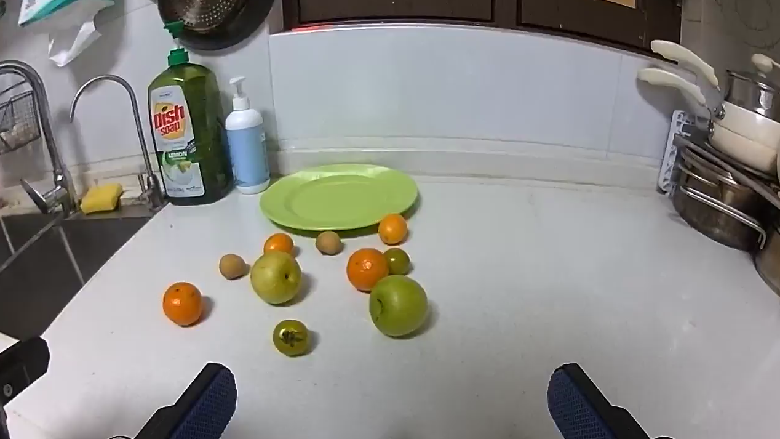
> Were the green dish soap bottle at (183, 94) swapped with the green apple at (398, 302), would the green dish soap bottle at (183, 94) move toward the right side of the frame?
Yes
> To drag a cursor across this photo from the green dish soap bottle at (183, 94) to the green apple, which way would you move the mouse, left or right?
Right
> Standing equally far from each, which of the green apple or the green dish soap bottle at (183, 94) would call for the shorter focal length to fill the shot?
The green dish soap bottle
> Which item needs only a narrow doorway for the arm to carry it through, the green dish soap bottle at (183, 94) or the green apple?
The green apple
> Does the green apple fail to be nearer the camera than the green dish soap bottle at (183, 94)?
No
